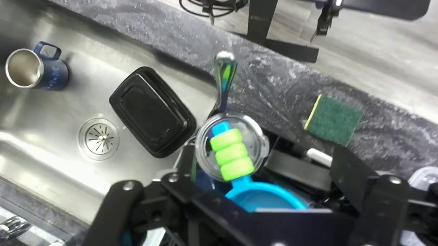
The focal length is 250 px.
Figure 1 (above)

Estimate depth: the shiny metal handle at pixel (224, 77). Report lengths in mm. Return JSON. {"value_mm": 311}
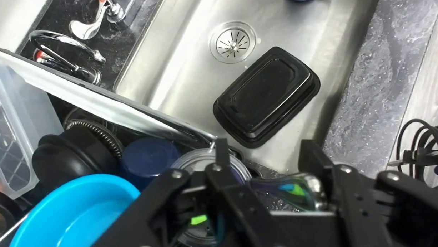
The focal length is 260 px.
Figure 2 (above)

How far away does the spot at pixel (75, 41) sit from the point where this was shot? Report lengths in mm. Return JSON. {"value_mm": 393}
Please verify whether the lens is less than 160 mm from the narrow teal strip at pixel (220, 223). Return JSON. {"value": true}
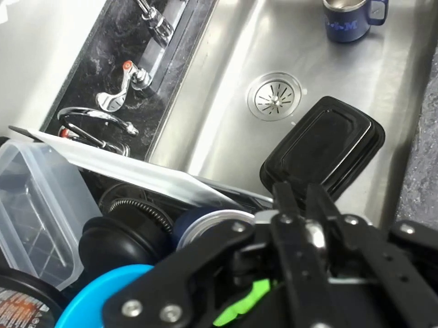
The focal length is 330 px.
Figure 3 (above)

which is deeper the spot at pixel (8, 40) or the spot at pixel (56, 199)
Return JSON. {"value": "spot at pixel (8, 40)"}
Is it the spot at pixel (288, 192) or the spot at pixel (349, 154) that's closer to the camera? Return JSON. {"value": "spot at pixel (288, 192)"}
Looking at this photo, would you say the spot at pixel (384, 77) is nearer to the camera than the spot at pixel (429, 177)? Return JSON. {"value": false}
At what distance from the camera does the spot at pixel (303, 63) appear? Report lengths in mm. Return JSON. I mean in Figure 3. {"value_mm": 722}
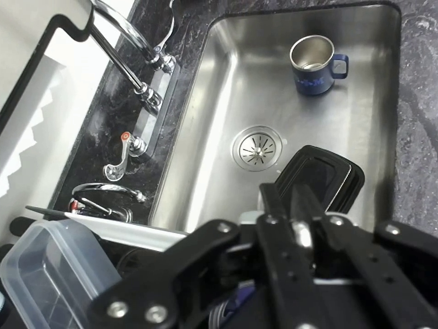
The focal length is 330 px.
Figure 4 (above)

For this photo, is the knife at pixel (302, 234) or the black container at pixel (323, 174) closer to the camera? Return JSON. {"value": "knife"}
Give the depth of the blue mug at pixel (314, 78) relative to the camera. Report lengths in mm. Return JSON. {"value_mm": 729}
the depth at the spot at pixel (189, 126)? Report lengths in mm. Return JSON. {"value_mm": 735}
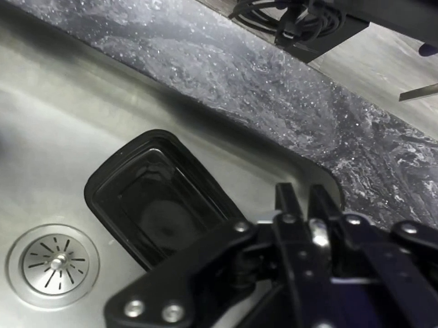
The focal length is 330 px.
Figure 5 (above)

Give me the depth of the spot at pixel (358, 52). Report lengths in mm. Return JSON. {"value_mm": 1279}
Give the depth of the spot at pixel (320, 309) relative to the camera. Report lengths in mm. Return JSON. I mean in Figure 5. {"value_mm": 72}
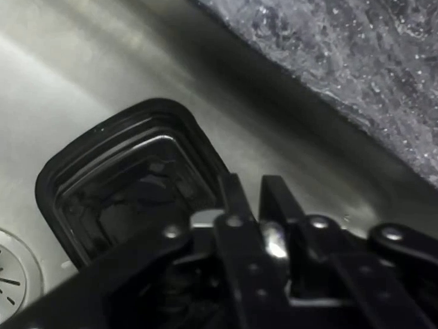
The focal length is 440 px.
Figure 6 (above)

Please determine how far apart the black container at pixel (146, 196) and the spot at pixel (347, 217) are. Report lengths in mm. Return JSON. {"value_mm": 195}
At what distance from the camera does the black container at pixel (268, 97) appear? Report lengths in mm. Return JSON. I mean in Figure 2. {"value_mm": 566}
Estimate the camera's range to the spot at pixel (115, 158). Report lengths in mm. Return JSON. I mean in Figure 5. {"value_mm": 470}
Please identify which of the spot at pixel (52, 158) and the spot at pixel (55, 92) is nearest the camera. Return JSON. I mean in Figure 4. {"value": "spot at pixel (55, 92)"}
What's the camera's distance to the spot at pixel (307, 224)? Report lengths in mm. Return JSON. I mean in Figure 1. {"value_mm": 89}
